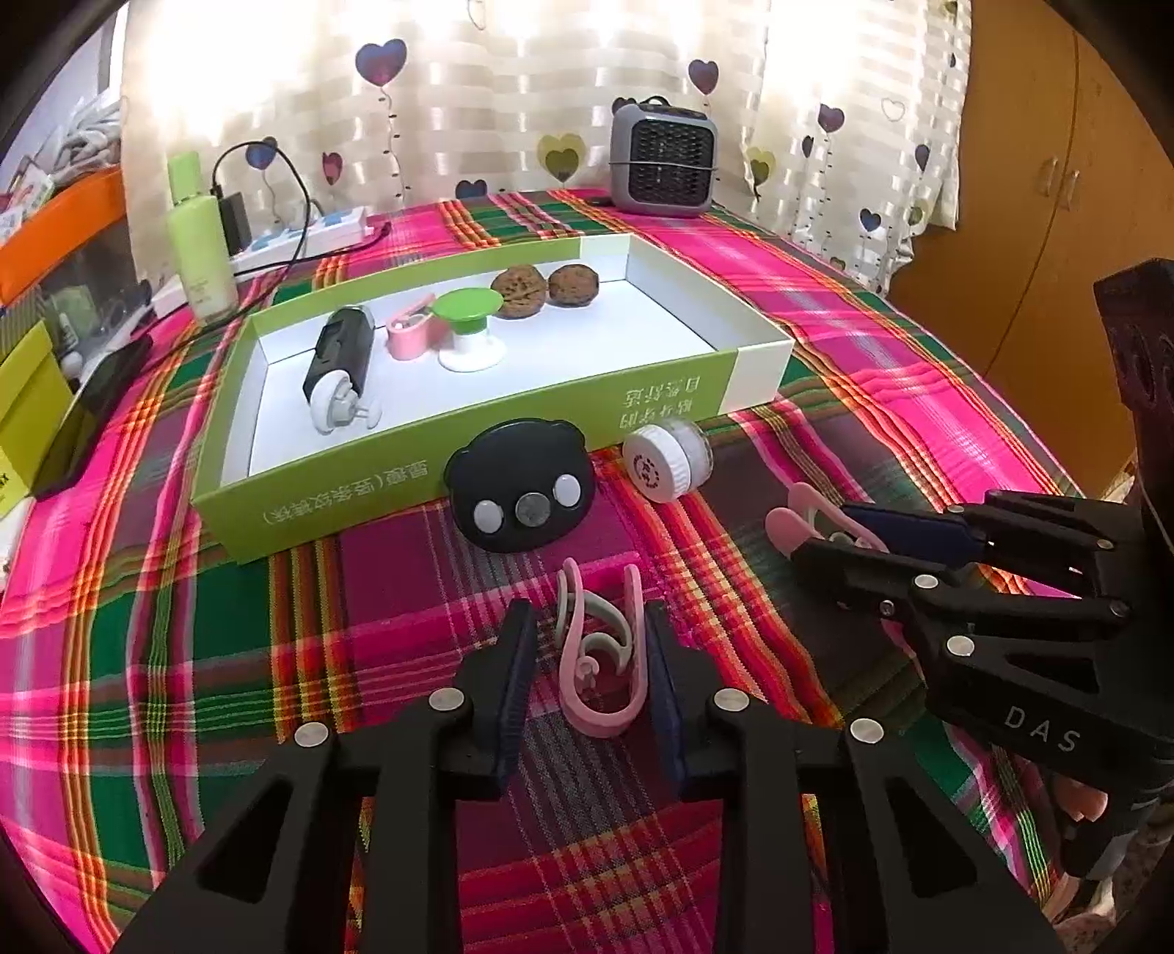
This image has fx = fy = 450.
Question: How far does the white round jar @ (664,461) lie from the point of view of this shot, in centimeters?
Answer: 14.1

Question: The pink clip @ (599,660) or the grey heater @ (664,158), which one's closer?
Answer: pink clip

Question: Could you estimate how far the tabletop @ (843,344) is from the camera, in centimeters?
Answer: 25.4

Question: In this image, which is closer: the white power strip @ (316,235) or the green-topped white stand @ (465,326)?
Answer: green-topped white stand

